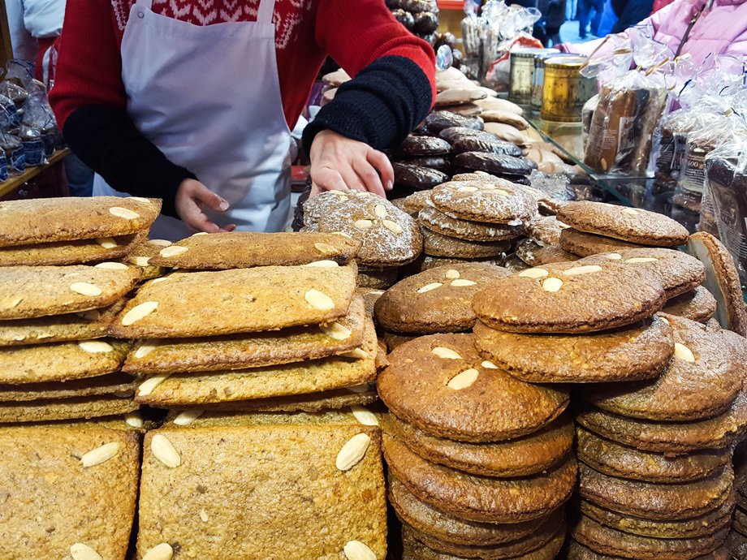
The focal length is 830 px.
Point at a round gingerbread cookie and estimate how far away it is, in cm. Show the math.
Position in the image: (581, 353)
Edge pixels: (482, 355), (674, 350)
Apparent size = sqrt((674 - 482)**2 + (355 - 350)**2) = 192 px
True size ~ 12.7 cm
Depth = focal length * true size / apparent size = 830 * 12.7 / 192 = 54.9 cm
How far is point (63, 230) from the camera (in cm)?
61.8
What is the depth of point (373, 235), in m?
0.76
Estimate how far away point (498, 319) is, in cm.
56.5
